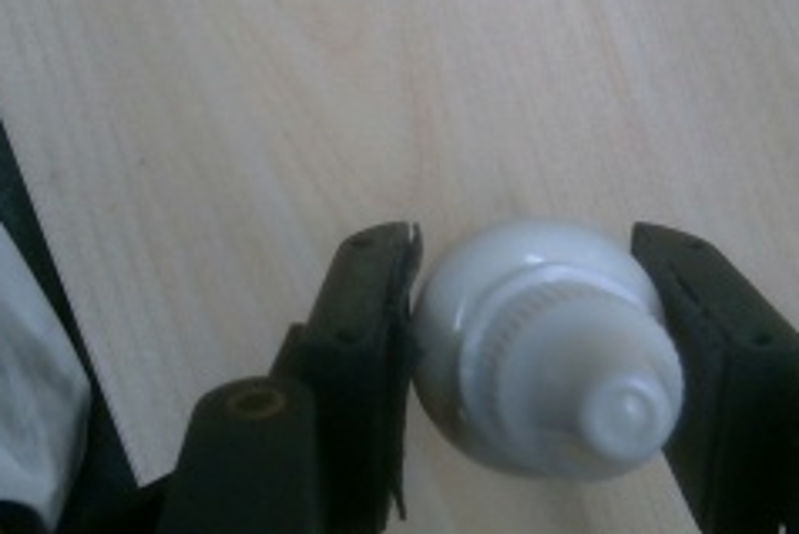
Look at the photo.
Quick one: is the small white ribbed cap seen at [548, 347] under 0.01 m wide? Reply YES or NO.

NO

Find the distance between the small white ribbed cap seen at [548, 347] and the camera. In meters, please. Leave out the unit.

0.073

